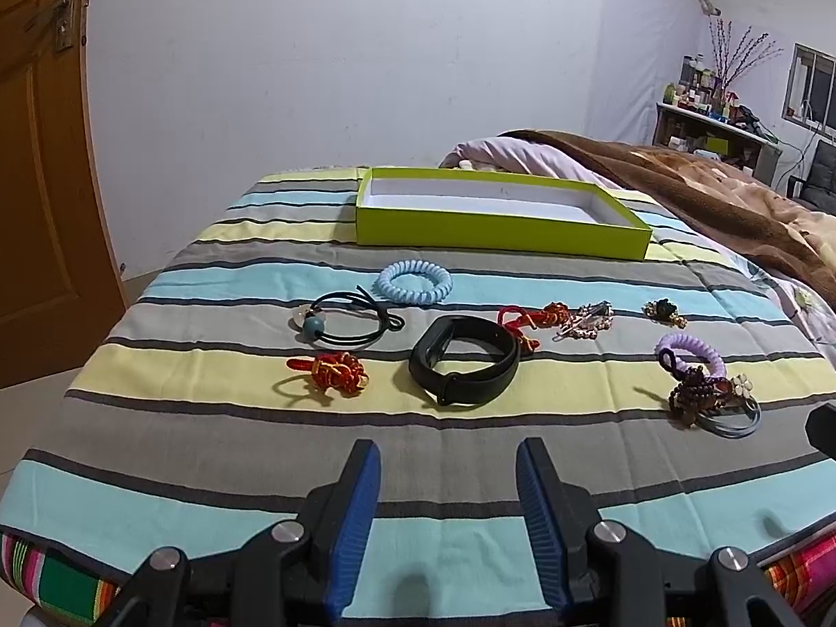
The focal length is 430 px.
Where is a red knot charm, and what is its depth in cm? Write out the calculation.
Pixel: (330, 372)
Endpoints: (324, 393), (329, 351)
Size in pixels = √((329 - 324)² + (393 - 351)²) = 42 px
Physical size ≈ 2.2 cm
Depth = focal length × physical size / size in pixels = 430 × 2.2 / 42 = 22.5 cm
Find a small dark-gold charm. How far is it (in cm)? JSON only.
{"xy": [663, 310], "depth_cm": 29.7}
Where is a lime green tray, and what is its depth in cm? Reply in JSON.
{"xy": [501, 228], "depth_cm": 35.2}
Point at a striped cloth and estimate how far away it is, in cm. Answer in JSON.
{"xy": [244, 440], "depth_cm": 17.8}
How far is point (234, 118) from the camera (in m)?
1.051
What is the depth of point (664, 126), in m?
2.080
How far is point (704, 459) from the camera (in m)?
0.187
